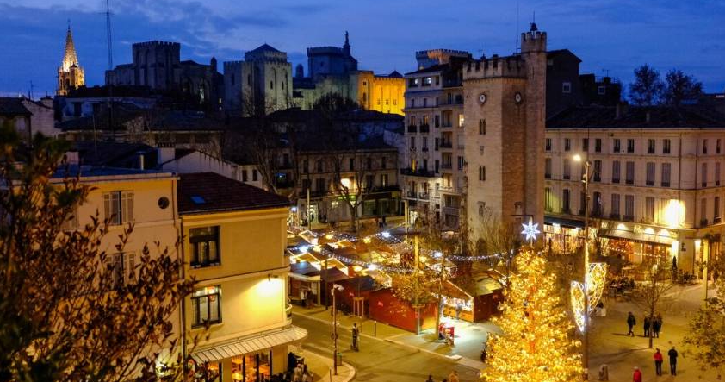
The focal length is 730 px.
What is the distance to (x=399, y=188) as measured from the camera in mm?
73875

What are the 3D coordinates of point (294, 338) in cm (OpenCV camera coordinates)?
(-247, 538, 2659)

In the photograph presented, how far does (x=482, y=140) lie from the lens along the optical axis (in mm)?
52934

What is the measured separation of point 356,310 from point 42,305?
95.5 feet

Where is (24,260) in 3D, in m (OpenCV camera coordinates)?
(-3.82, 0.79, 8.30)

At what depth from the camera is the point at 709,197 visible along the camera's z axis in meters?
46.7

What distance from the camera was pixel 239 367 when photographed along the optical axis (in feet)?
87.3

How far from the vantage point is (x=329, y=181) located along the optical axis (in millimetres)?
69096

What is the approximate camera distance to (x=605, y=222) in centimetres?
5003

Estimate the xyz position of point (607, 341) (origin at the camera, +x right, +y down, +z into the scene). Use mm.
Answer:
(10921, 6718, 32125)

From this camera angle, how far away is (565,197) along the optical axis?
2117 inches

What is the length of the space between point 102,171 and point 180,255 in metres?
4.49

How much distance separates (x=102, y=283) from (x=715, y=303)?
62.7 ft

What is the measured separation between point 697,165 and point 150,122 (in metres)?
41.3

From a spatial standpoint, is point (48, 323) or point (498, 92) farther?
point (498, 92)

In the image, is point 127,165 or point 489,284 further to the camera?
point 489,284

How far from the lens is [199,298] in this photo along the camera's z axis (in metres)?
25.0

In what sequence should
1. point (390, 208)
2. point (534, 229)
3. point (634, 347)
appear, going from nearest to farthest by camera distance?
point (634, 347) < point (534, 229) < point (390, 208)

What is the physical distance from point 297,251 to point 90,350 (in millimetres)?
33232

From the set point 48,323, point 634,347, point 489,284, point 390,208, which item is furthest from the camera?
point 390,208

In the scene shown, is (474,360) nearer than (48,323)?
No

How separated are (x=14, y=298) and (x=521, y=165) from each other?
46877 mm

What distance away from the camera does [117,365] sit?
9057 millimetres
